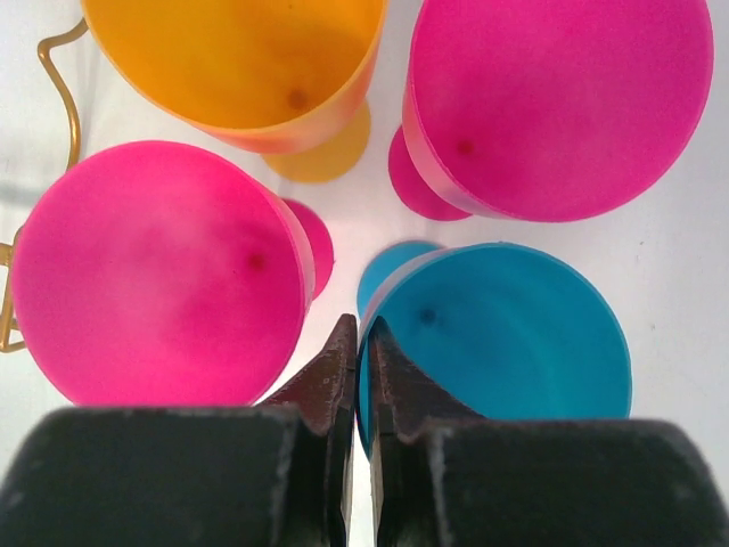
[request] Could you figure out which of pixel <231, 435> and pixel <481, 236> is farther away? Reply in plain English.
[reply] Looks like pixel <481, 236>.
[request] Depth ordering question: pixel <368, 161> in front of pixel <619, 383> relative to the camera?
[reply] Nope
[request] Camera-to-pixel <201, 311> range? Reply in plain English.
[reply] Its depth is about 7.8 in.
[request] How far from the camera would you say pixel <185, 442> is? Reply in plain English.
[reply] Estimated at 1.3 in.
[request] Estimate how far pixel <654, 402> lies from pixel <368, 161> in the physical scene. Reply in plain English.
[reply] Approximately 9.9 in.
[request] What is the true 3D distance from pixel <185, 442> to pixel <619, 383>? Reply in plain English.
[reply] Approximately 5.5 in.
